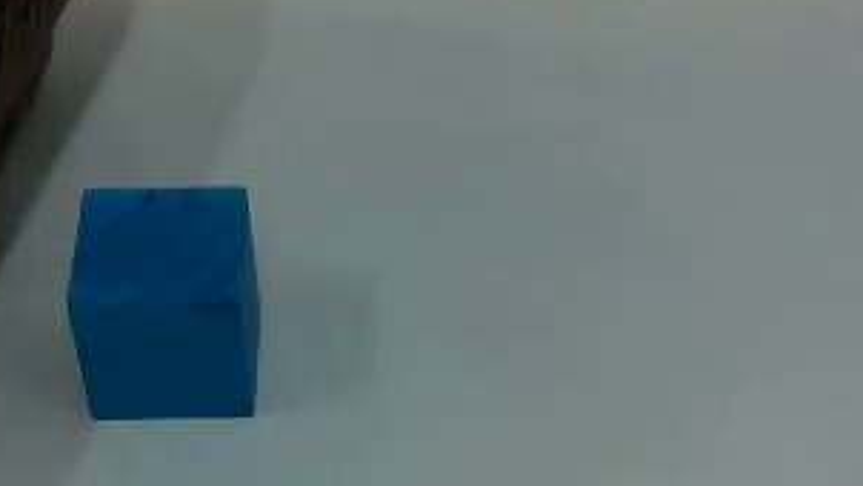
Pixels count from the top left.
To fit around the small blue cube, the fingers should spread 5 cm.
